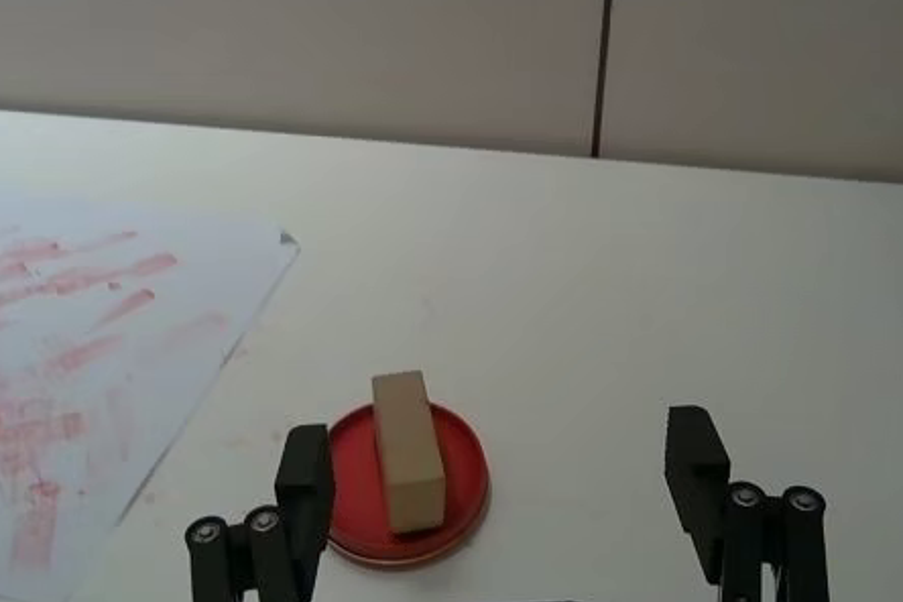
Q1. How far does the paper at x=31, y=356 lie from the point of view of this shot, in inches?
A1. ~13.7in

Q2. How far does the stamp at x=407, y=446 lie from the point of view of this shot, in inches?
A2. ~10.2in

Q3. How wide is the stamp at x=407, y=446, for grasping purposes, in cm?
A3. ~1.9cm

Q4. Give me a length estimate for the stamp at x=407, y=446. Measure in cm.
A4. ~5.3cm

